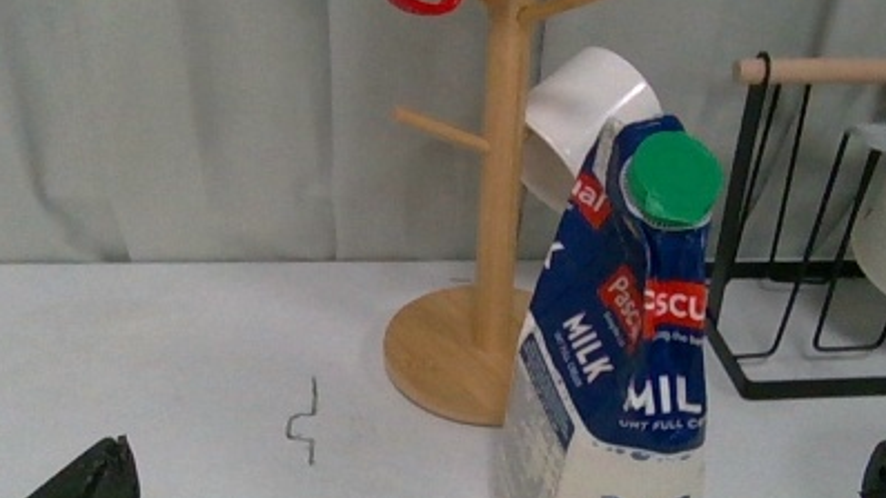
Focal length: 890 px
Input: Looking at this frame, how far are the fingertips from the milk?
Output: Roughly 22.4 cm.
